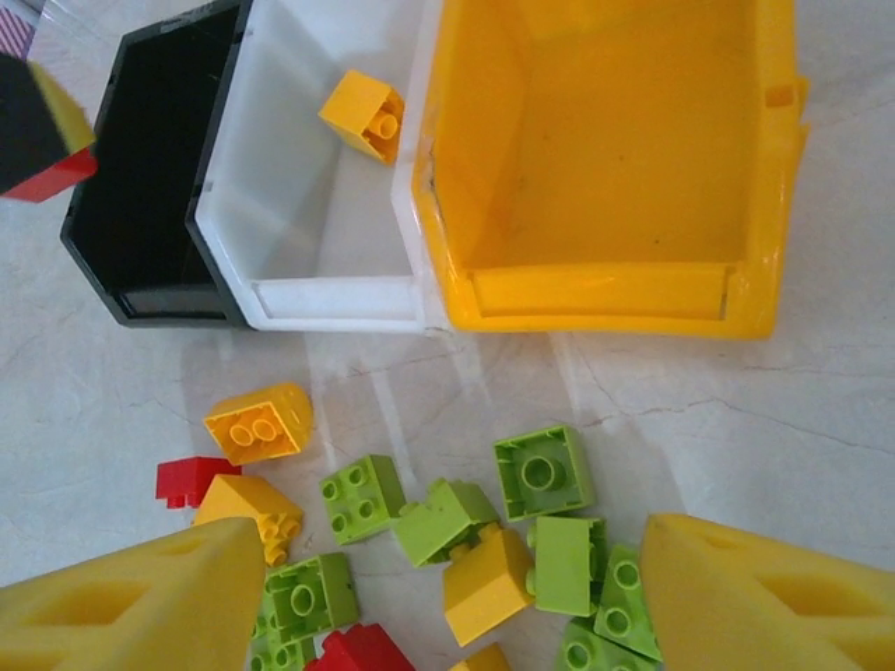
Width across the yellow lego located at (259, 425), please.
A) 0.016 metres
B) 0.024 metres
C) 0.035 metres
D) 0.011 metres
C

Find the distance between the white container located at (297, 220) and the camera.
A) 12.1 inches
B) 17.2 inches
A

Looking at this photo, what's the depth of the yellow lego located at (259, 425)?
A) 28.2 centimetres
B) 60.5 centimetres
A

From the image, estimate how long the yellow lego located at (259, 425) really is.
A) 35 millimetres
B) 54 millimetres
B

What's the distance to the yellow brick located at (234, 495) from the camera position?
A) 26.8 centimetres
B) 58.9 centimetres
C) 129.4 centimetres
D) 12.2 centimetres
A

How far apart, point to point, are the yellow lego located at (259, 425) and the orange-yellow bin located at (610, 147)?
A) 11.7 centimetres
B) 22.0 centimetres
B

